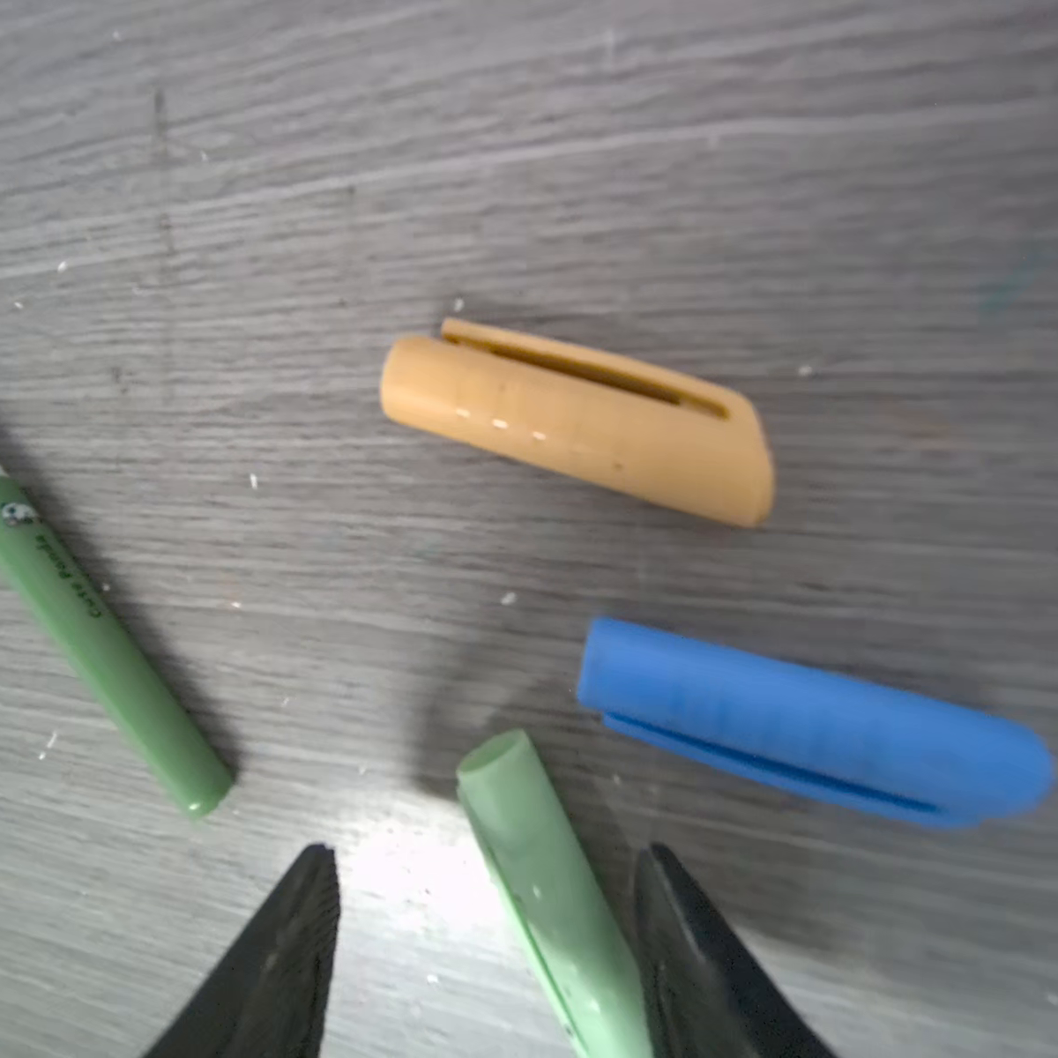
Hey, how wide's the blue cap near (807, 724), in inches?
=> 0.7
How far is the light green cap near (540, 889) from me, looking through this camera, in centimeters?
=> 9.4
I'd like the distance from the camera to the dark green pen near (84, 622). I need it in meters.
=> 0.120
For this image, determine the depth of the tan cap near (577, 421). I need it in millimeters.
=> 84
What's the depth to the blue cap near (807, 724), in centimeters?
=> 7.9
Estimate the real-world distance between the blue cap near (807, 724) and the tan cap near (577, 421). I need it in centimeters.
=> 4.9
